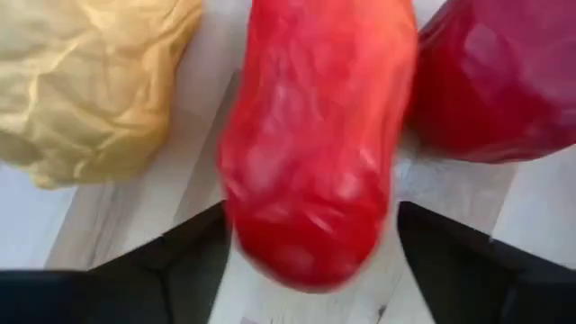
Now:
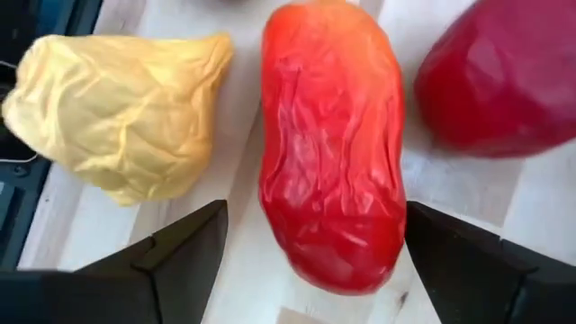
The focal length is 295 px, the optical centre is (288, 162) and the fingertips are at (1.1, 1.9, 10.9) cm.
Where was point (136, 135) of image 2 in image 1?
[55, 90]
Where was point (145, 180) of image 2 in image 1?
[68, 153]
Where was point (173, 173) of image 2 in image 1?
[109, 147]
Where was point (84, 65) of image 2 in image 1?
out of view
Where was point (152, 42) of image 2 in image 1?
out of view
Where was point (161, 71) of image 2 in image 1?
[101, 14]
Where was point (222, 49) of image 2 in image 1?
[190, 3]
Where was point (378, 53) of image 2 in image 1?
[396, 4]
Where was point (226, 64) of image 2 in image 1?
[194, 21]
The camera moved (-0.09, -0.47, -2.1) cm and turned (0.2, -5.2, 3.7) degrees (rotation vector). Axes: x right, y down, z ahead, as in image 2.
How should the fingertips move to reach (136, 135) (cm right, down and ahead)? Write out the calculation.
In image 1: (55, 90)
Lens distortion: small
Without the rotation = (55, 90) rotated by (-0.2, 5.2, -3.7) degrees = (92, 109)
Shift in x = 92 - 136 = -44 px
Pixels from centre = 92 - 288 = -196 px
Depth = (focal length * move right - pixels from centre * move ahead) / shift = (295 * (-0.09) - (-196) * (-2.1)) / (-44) = (-26.55 - 411.6) / (-44) = -438.15 / (-44) = 10.0 cm
Right of the camera = (x - centre x) * depth / focal length = (136 - 288) * 10.0 / 295 = -5.2 cm
Down from the camera = (y - centre y) * depth / focal length = (135 - 162) * 10.0 / 295 = -0.9 cm
From the fingertips = (right, down, depth) - fingertips = (-5.2, -0.9, 10.0) - (1.1, 1.9, 10.9) = (-6.3, -2.8, -0.9) cm
Would the fingertips close on that exact spot? no
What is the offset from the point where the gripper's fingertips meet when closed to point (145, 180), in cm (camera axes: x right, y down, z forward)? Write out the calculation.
In image 1: (68, 153)
Lens distortion: small
Without the rotation = (68, 153) rotated by (-0.2, 5.2, -3.7) degrees = (107, 167)
Shift in x = 107 - 145 = -38 px
Pixels from centre = 107 - 288 = -181 px
Depth = (focal length * move right - pixels from centre * move ahead) / shift = (295 * (-0.09) - (-181) * (-2.1)) / (-38) = (-26.55 - 380.1) / (-38) = -406.65 / (-38) = 10.7 cm
Right of the camera = (x - centre x) * depth / focal length = (145 - 288) * 10.7 / 295 = -5.2 cm
Down from the camera = (y - centre y) * depth / focal length = (180 - 162) * 10.7 / 295 = 0.7 cm
From the fingertips = (right, down, depth) - fingertips = (-5.2, 0.7, 10.7) - (1.1, 1.9, 10.9) = (-6.3, -1.2, -0.2) cm
Would the fingertips close on that exact spot? no
